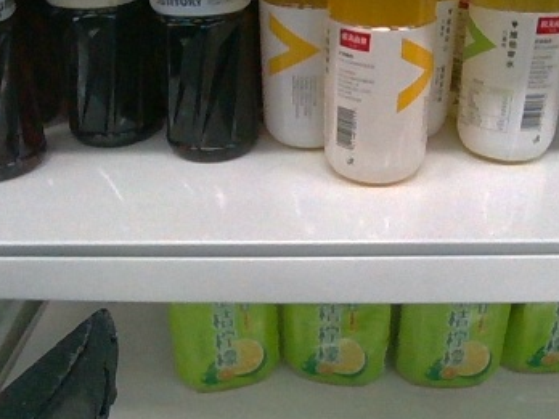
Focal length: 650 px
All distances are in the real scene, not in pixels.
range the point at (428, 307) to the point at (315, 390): 140 mm
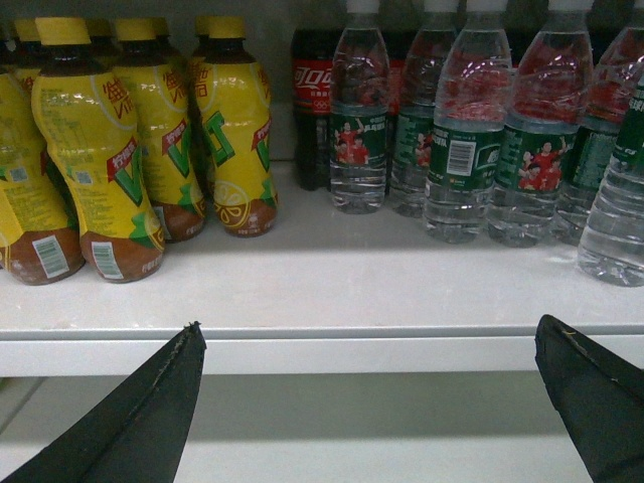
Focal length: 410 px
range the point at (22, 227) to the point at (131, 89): 142 mm
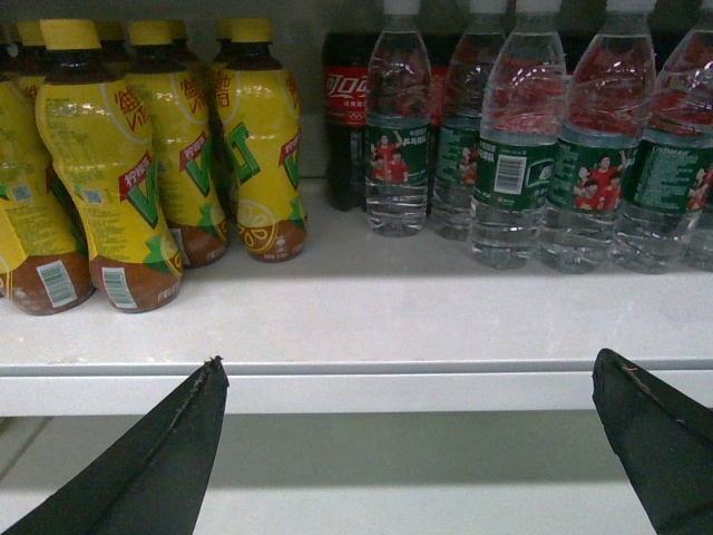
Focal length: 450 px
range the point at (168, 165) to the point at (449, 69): 258 mm
